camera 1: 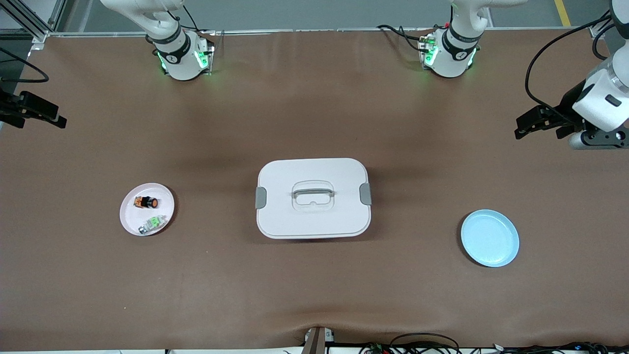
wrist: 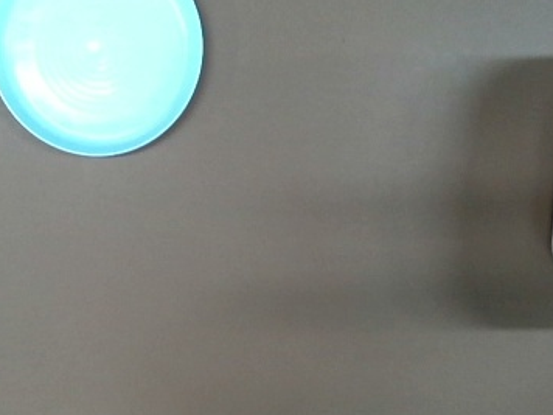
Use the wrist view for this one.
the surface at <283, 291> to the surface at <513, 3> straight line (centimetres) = 33.1
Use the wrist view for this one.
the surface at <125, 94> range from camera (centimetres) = 53.2
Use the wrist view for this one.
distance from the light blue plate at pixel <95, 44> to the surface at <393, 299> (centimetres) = 36.5
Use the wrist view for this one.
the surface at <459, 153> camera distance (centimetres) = 59.0
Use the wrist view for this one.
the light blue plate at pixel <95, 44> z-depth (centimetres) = 52.2
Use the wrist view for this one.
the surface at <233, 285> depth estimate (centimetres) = 57.2
